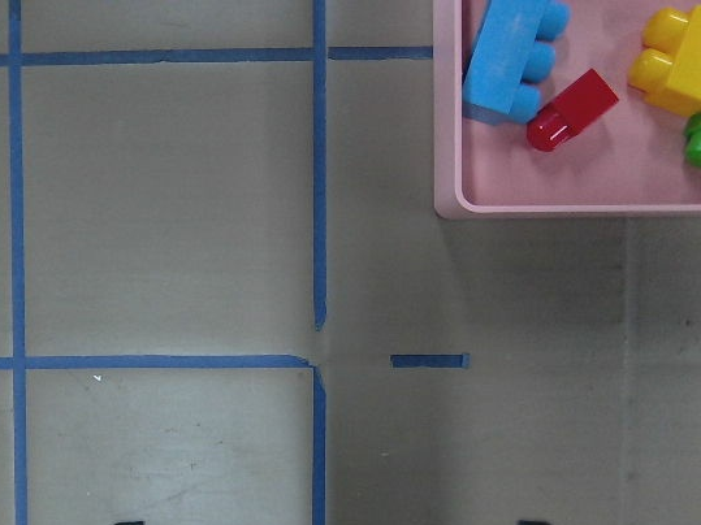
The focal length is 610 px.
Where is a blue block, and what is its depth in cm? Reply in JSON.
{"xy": [511, 57], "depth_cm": 43.4}
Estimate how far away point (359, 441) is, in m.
0.478
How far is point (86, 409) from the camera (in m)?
0.479
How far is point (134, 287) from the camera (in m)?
0.476
